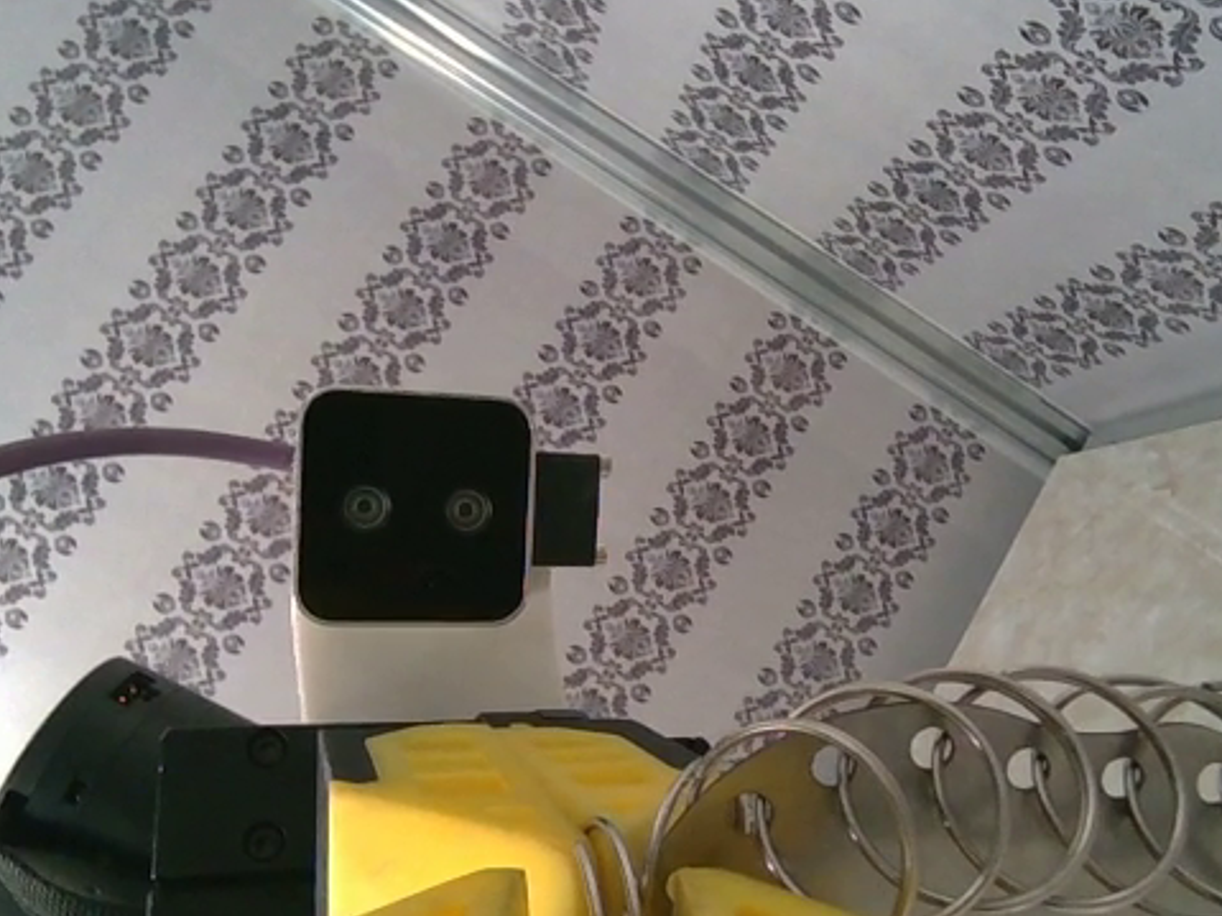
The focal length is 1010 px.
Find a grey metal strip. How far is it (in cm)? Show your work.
Position in the image: (787, 266)
Edge pixels: (628, 201), (662, 148)
Apparent size = sqrt((662 - 628)**2 + (201 - 148)**2) = 63 px
Actual size ~ 4.6 cm
Depth = focal length * actual size / apparent size = 1010 * 4.6 / 63 = 73.7 cm
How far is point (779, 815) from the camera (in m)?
0.114
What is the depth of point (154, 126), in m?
0.720
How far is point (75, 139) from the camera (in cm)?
71.2
